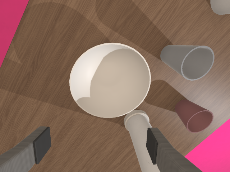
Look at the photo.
how far is it the point at x=77, y=44 to the bowl @ x=110, y=80
A rough figure will do.
13 cm
Out of the point at x=146, y=74 and the bowl @ x=110, y=80, which one is the farther away?
The bowl @ x=110, y=80
what's the gap in depth from the point at x=77, y=17 to the point at x=111, y=97
A rough figure will do.
8 cm
how far the cup @ x=192, y=62 from the point at x=146, y=74
A rough figure will do.
12 cm
I'd like the distance from the camera to the cup @ x=192, y=62. A rough figure will do.
31 cm
I'd like the distance from the camera to the point at x=4, y=28. A rough figure will do.
86 cm
